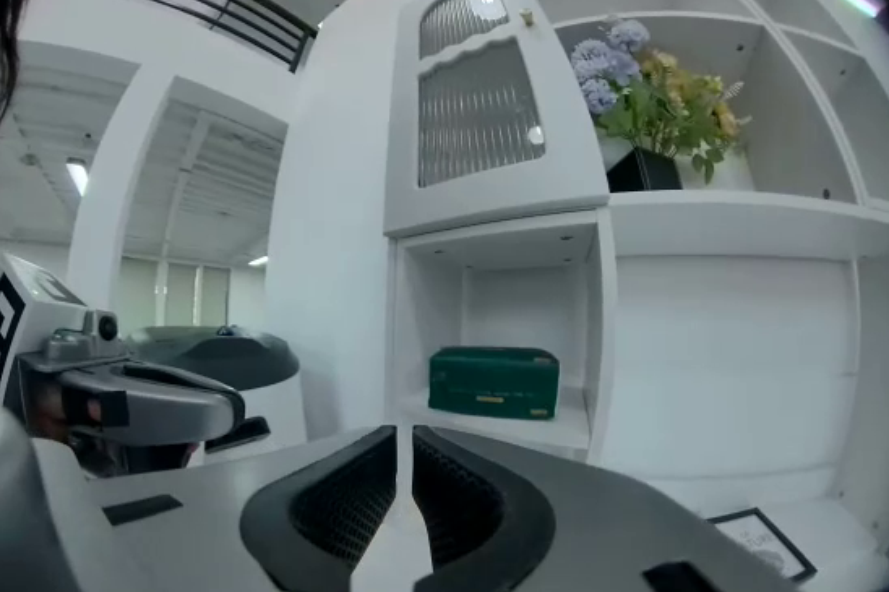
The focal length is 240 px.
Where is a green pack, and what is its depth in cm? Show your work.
Pixel: (493, 380)
Opposite edges: (429, 380), (559, 385)
Span in the image = √((559 - 429)² + (385 - 380)²) = 130 px
Physical span ≈ 15.8 cm
Distance = focal length × physical span / span in the image = 240 × 15.8 / 130 = 29.2 cm
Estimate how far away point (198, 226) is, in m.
3.108
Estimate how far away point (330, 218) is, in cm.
89.3
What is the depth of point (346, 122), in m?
0.879
